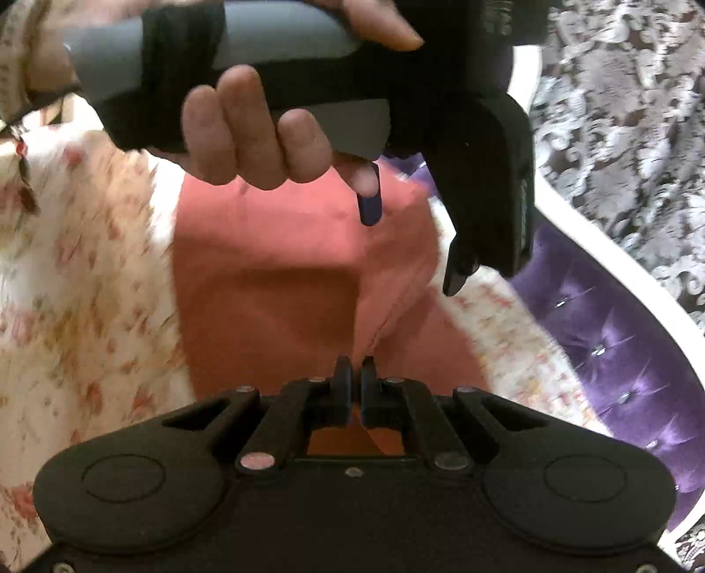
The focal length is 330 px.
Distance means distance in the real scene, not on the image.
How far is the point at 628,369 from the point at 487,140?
0.451m

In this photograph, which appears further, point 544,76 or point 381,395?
point 544,76

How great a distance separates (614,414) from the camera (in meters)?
0.344

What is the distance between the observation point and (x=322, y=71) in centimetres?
8.8

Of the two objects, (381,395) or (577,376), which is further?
(577,376)

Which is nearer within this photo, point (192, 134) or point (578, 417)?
point (192, 134)

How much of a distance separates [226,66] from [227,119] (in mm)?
17

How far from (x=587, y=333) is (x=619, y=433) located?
164 mm

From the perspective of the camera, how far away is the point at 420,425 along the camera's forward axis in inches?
2.74

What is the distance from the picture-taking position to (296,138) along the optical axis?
9.9cm

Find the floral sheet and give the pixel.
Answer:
(88, 273)

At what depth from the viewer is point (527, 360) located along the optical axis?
13.51 inches

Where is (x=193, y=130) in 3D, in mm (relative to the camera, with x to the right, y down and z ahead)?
(-50, -48, 82)

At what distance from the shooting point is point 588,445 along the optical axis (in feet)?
0.170

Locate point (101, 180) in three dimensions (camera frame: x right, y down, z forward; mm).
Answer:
(-262, -111, 246)

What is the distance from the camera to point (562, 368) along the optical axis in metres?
0.380

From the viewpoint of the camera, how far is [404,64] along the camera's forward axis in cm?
9.6
